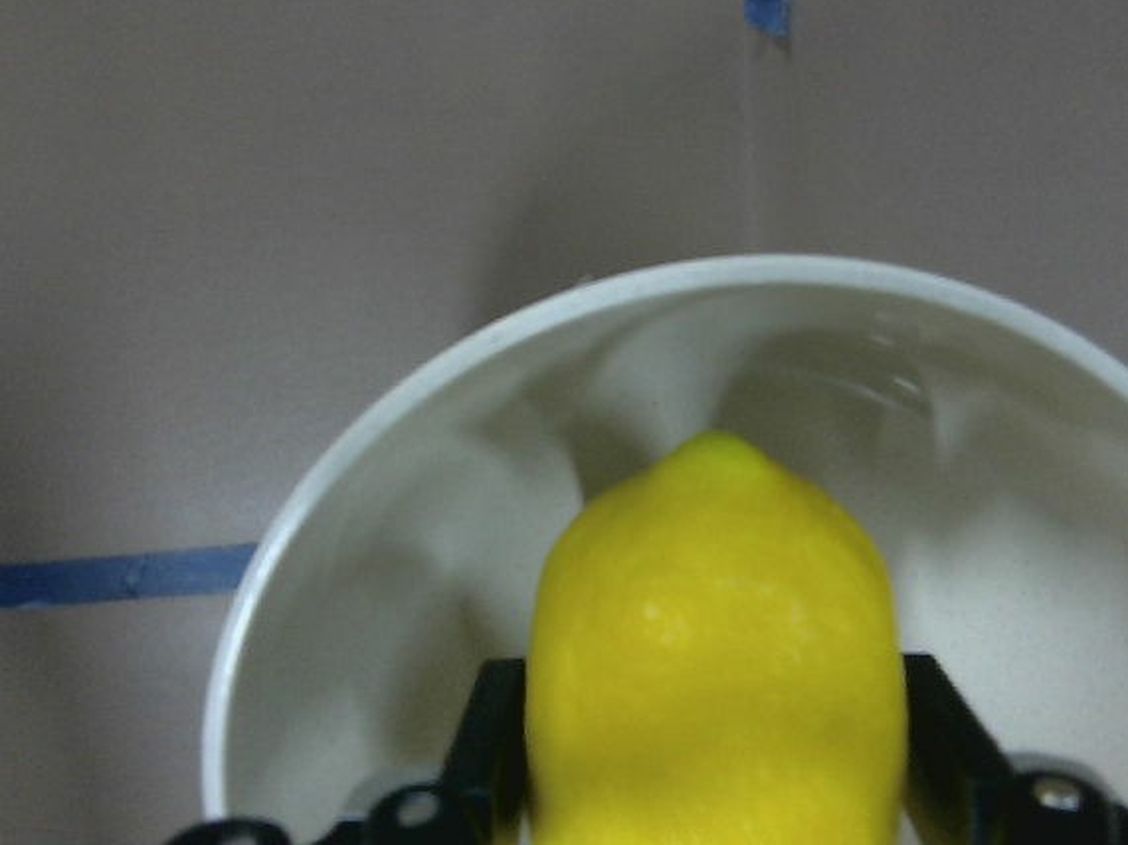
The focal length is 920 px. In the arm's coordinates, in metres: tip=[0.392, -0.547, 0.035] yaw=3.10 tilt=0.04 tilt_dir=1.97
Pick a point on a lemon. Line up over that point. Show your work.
Lemon: at (719, 687)
Going straight down, the gripper lands at: (705, 701)
Error right in the picture: about -0.001 m
Error up in the picture: about 0.019 m
Picture right, in the arm's axes = (cos(yaw), sin(yaw)) = (cos(3.10), sin(3.10)) = (-0.999, 0.042)
Picture up, in the arm's axes = (-sin(yaw), cos(yaw)) = (-0.042, -0.999)
Move = error right * picture right + error up * picture up = -0.001 * (-0.999, 0.042) + 0.019 * (-0.042, -0.999) = (0.000, -0.019) m
Target = tip + move = (0.392, -0.547) + (0.000, -0.019) = (0.392, -0.566) m
Length of the move = sqrt(0.000^2 + (-0.019)^2) = 0.019 m
Already lined up (within 0.02 m)? 0.019 < 0.02, so yes
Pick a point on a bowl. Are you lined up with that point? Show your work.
Bowl: at (1075, 549)
Going straight down, the gripper lands at: (705, 701)
Error right in the picture: about 0.081 m
Error up in the picture: about 0.013 m
Picture right, in the arm's axes = (cos(yaw), sin(yaw)) = (cos(3.10), sin(3.10)) = (-0.999, 0.042)
Picture up, in the arm's axes = (-sin(yaw), cos(yaw)) = (-0.042, -0.999)
Move = error right * picture right + error up * picture up = 0.081 * (-0.999, 0.042) + 0.013 * (-0.042, -0.999) = (-0.081, -0.010) m
Target = tip + move = (0.392, -0.547) + (-0.081, -0.010) = (0.311, -0.557) m
Length of the move = sqrt((-0.081)^2 + (-0.010)^2) = 0.082 m
Lined up (within 0.02 m)? 0.082 >= 0.02, so no
